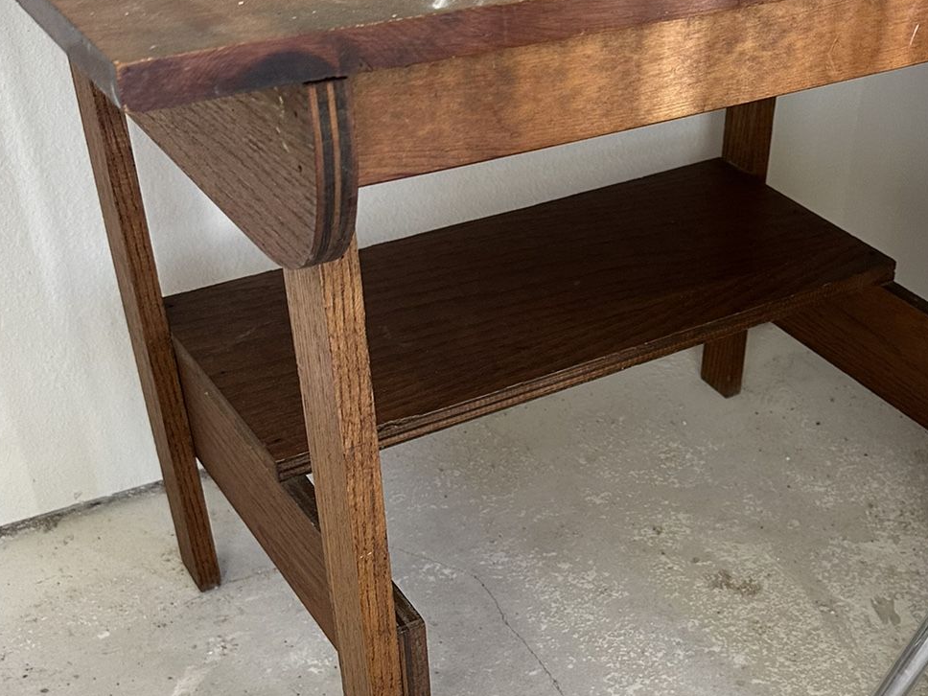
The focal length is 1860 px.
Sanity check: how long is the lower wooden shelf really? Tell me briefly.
Approximately 0.72 meters.

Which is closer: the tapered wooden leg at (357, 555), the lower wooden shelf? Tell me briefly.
That would be the tapered wooden leg.

